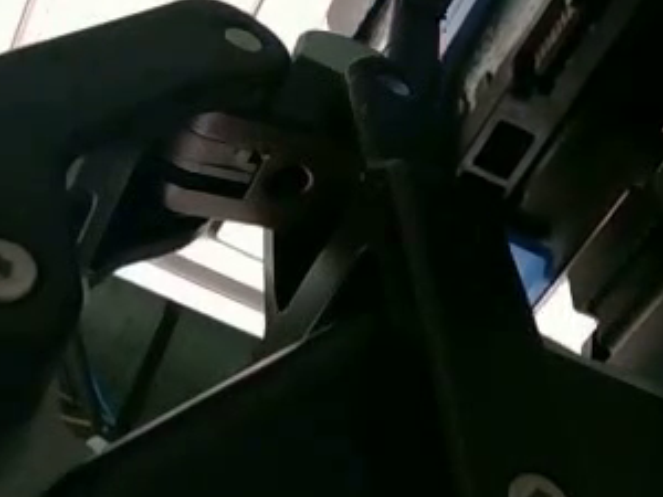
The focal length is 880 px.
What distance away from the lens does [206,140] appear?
0.103 m

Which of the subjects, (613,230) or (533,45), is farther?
(613,230)

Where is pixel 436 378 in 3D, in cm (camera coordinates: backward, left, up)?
(-7.4, -0.9, -1.1)

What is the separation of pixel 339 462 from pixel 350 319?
0.70 inches

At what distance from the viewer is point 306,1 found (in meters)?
0.270

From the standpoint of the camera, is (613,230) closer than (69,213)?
No

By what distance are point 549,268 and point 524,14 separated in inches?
1.34

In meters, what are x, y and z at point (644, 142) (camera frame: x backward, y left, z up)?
(-0.104, -0.039, 0.013)

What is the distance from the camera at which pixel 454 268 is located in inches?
3.34

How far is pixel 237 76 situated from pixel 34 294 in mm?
40

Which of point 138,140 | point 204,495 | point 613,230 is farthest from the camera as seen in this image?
point 613,230

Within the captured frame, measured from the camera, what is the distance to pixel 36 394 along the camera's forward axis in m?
0.071

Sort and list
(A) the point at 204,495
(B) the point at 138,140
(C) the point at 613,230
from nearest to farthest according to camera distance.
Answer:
(A) the point at 204,495
(B) the point at 138,140
(C) the point at 613,230

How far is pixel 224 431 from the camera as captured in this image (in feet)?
0.235

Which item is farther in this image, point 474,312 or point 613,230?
point 613,230

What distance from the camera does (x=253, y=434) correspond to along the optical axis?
0.072m

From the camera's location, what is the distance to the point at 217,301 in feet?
1.149

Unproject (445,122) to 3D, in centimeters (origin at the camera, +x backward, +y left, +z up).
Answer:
(-11.2, -1.5, 1.6)

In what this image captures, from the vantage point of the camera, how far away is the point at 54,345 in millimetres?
69

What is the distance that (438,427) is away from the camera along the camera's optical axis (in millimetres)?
71

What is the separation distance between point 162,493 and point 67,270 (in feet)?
0.064

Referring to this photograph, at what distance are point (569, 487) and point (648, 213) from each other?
0.062m
